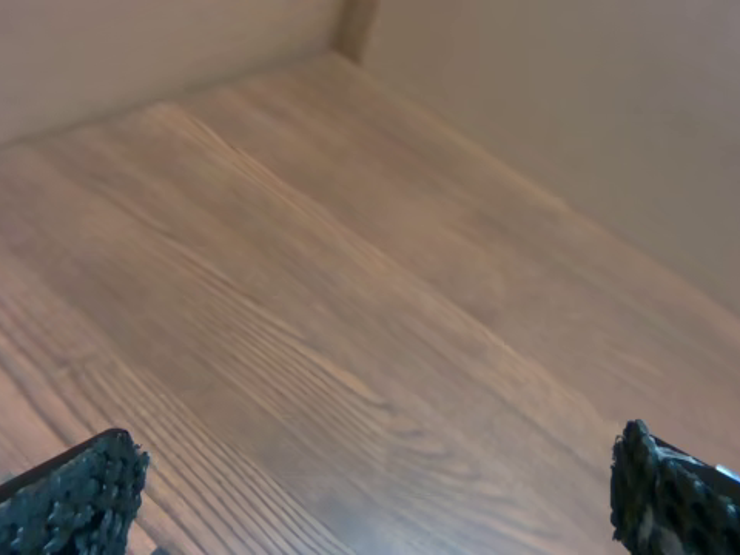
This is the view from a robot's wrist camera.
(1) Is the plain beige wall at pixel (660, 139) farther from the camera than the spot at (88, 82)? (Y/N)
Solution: Y
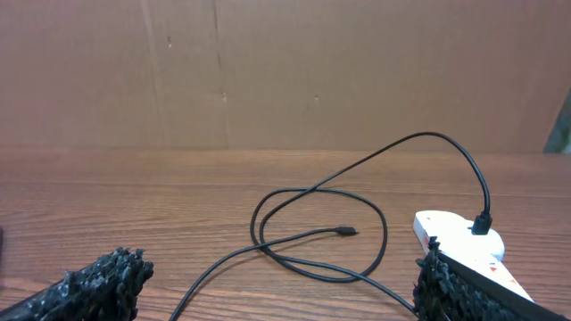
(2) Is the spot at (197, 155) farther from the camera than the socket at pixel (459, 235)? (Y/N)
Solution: Y
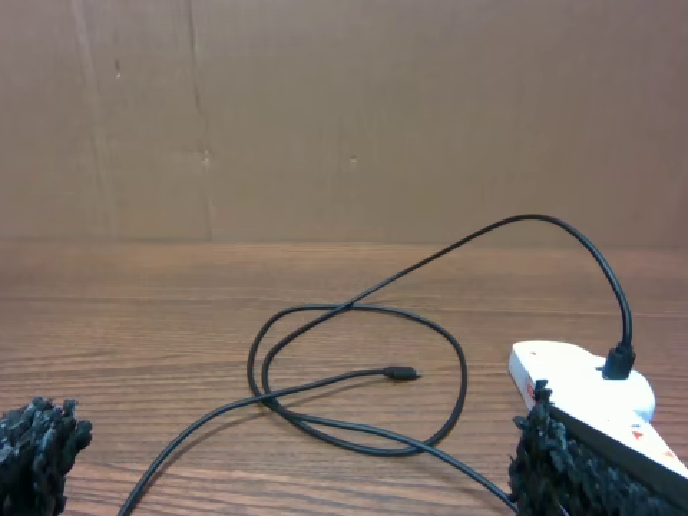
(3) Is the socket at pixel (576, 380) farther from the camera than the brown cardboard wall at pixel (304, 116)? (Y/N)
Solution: N
